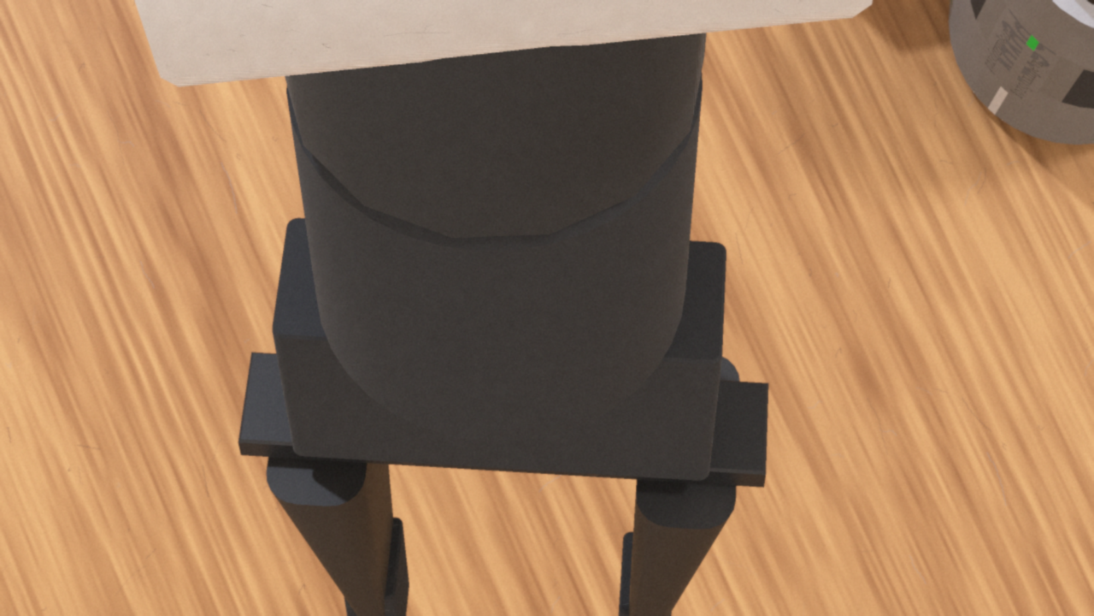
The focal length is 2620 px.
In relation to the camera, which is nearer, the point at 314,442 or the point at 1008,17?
the point at 314,442

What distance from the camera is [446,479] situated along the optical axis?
2.487 ft

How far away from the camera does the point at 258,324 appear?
0.77 metres

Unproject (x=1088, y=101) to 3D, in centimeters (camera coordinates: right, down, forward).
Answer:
(15.0, -5.7, 72.6)

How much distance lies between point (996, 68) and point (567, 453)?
313mm

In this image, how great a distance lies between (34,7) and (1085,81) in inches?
12.23

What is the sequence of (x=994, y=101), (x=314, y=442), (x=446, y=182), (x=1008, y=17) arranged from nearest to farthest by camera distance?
(x=446, y=182), (x=314, y=442), (x=1008, y=17), (x=994, y=101)

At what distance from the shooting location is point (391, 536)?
54.1 cm

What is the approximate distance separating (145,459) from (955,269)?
243 mm

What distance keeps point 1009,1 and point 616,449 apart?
0.28m

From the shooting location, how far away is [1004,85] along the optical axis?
746 millimetres

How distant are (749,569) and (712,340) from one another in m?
0.32

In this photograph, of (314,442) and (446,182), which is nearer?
(446,182)

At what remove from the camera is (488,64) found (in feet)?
1.11

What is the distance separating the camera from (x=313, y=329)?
44.1 cm

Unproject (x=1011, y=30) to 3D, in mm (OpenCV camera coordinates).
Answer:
(126, -75, 710)

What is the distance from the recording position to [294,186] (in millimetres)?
775

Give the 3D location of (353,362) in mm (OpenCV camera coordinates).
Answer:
(-32, 9, 427)

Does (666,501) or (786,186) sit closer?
(666,501)

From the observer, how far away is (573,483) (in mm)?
758

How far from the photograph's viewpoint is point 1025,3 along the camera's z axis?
0.69 metres

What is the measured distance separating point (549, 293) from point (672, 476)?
0.09 m

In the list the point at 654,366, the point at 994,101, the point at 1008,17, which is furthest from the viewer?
the point at 994,101
